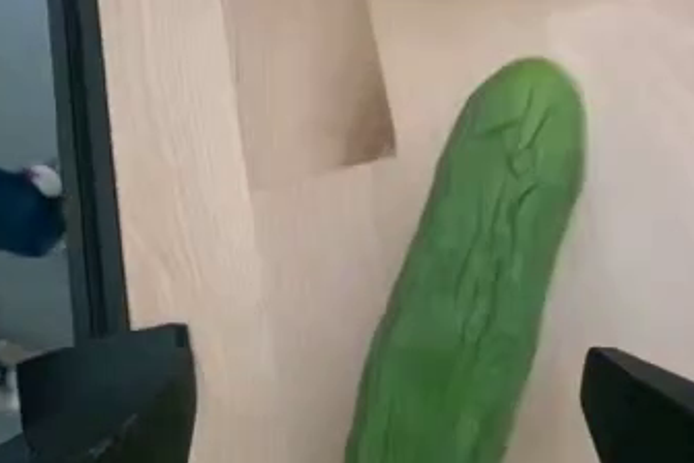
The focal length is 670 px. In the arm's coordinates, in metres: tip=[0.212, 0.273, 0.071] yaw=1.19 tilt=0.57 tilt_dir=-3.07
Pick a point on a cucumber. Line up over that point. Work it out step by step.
Cucumber: at (455, 340)
Spot straight below the gripper: (421, 369)
Error right in the image ≈ 0.008 m
Error up in the image ≈ 0.007 m
Image right, in the arm's axes = (cos(yaw), sin(yaw)) = (cos(1.19), sin(1.19)) = (0.372, 0.928)
Image up, in the arm's axes = (-sin(yaw), cos(yaw)) = (-0.928, 0.372)
Move = error right * image right + error up * image up = 0.008 * (0.372, 0.928) + 0.007 * (-0.928, 0.372) = (-0.004, 0.010) m
New position = tip + move = (0.212, 0.273) + (-0.004, 0.010) = (0.208, 0.283) m
Length of the move = sqrt((-0.004)^2 + 0.010^2) = 0.011 m
Lined up before the move (within 0.02 m)? 0.011 < 0.02, so yes
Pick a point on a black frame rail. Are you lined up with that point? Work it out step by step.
Black frame rail: at (75, 91)
Spot straight below the gripper: (421, 369)
Error right in the image ≈ -0.122 m
Error up in the image ≈ 0.093 m
Image right, in the arm's axes = (cos(yaw), sin(yaw)) = (cos(1.19), sin(1.19)) = (0.372, 0.928)
Image up, in the arm's axes = (-sin(yaw), cos(yaw)) = (-0.928, 0.372)
Move = error right * image right + error up * image up = -0.122 * (0.372, 0.928) + 0.093 * (-0.928, 0.372) = (-0.132, -0.079) m
New position = tip + move = (0.212, 0.273) + (-0.132, -0.079) = (0.080, 0.194) m
Length of the move = sqrt((-0.132)^2 + (-0.079)^2) = 0.154 m
Lined up (within 0.02 m)? 0.154 >= 0.02, so no
